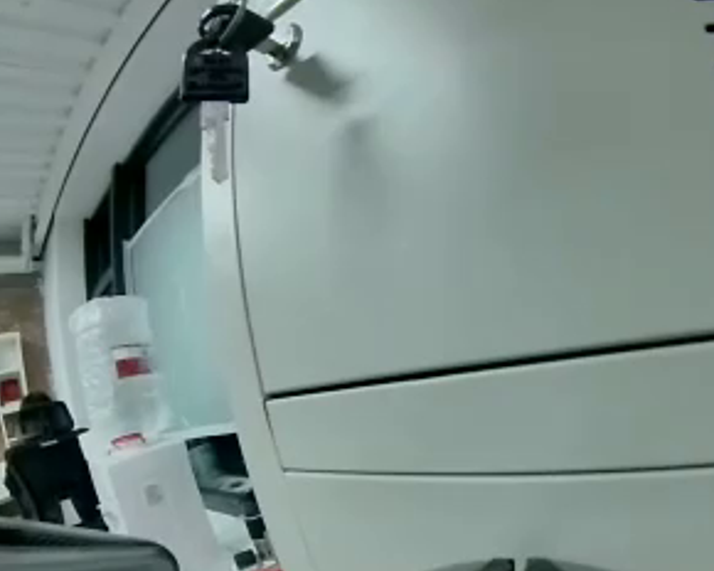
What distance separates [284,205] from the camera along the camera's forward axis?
14.9 centimetres

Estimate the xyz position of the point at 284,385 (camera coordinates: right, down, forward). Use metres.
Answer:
(-0.029, 0.037, 0.148)

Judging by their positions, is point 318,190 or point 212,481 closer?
point 318,190

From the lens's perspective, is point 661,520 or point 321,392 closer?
point 661,520

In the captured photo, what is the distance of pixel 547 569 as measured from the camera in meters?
0.074

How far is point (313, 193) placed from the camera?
0.138 meters

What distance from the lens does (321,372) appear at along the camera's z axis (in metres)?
0.134

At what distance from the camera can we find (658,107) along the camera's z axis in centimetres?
6.5

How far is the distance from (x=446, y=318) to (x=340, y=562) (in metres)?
0.111

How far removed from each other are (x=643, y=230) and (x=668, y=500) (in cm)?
6.6

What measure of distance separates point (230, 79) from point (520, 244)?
106 millimetres

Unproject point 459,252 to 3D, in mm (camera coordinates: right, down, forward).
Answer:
(26, -9, 98)

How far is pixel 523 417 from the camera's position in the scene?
0.083 metres

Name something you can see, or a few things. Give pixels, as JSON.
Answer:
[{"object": "key", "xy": [217, 60]}]

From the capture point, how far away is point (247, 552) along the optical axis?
1121mm

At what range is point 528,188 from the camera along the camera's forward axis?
86 millimetres

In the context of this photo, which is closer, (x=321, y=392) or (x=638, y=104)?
(x=638, y=104)

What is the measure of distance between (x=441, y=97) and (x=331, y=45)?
0.198ft
